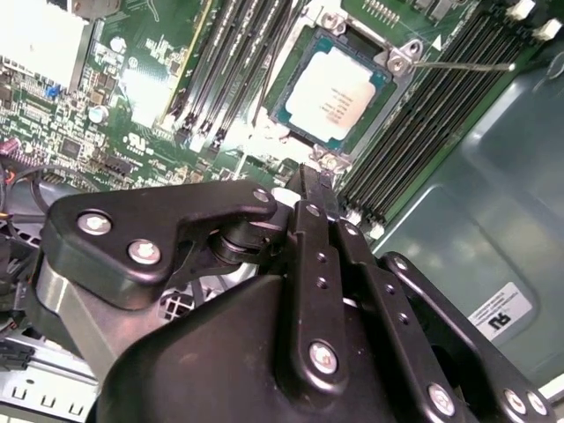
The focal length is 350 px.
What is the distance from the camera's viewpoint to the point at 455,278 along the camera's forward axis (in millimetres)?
185

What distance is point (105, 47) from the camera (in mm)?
199

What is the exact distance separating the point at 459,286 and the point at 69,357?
0.236 metres

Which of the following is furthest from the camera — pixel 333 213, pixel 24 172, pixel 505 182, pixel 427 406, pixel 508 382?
pixel 24 172

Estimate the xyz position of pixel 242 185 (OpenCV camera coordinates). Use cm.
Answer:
(-1.3, -0.8, 11.6)

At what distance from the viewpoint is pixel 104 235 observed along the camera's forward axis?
0.227 ft

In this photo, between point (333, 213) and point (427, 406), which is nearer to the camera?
point (427, 406)

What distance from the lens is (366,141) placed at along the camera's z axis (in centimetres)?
22.6

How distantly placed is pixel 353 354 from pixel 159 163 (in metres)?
0.197

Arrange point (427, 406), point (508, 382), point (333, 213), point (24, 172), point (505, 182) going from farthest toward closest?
point (24, 172) > point (505, 182) > point (333, 213) > point (508, 382) > point (427, 406)

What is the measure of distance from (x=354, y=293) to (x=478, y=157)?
15.9 cm

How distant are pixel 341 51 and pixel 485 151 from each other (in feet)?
0.345

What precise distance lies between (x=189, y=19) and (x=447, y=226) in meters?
0.190

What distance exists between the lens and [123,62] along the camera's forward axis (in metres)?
0.203

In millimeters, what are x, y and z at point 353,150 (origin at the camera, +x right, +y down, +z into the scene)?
(48, -39, 228)

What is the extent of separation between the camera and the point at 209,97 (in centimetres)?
21.0

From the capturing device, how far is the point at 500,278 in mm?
160

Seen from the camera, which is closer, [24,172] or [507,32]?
[507,32]

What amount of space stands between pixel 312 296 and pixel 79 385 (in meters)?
0.229

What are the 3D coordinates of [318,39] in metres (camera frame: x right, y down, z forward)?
(0.021, -0.095, 0.193)

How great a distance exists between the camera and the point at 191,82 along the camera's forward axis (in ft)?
0.668

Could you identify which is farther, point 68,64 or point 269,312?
point 68,64

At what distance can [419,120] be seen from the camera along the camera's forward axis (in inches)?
8.59
